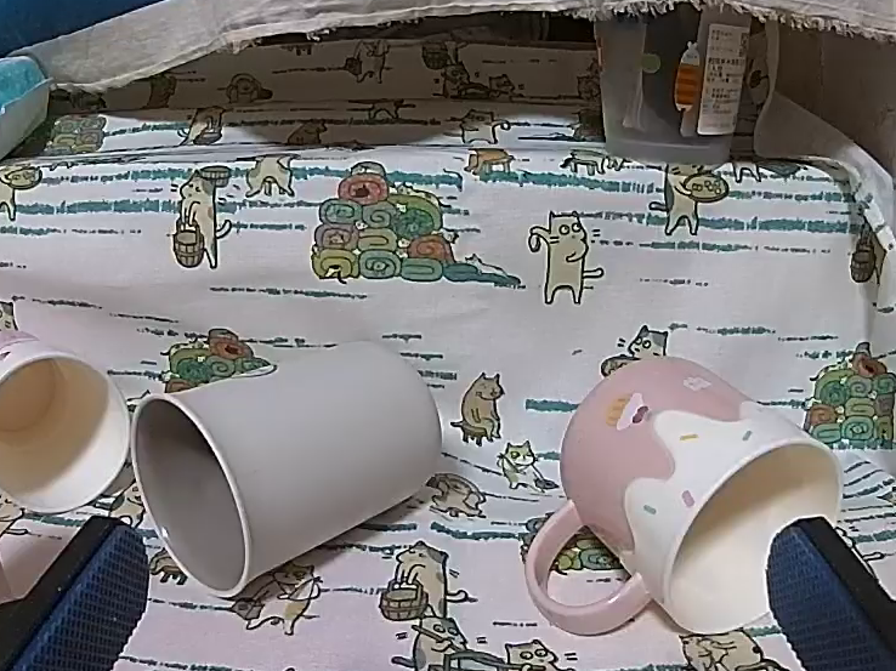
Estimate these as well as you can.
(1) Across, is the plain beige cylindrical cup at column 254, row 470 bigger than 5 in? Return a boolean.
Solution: False
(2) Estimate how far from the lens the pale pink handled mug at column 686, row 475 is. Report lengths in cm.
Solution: Roughly 23.4 cm.
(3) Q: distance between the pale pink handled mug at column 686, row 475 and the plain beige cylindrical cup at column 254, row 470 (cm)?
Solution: It comes to 14.5 cm.
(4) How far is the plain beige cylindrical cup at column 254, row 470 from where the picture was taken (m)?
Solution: Somewhere near 0.243 m.
